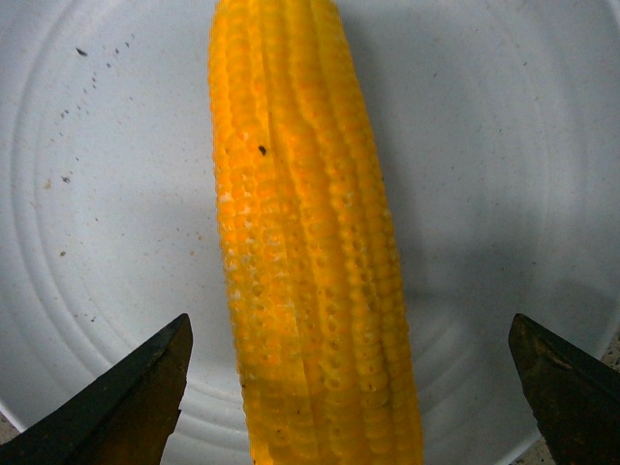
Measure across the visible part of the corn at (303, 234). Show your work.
Physical span ≈ 4.4 cm
Edges: (221, 245), (391, 223)
Apparent span = √((391 − 221)² + (245 − 223)²) = 171 px
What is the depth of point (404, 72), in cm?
12.8
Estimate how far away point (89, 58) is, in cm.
13.5
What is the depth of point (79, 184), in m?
0.14
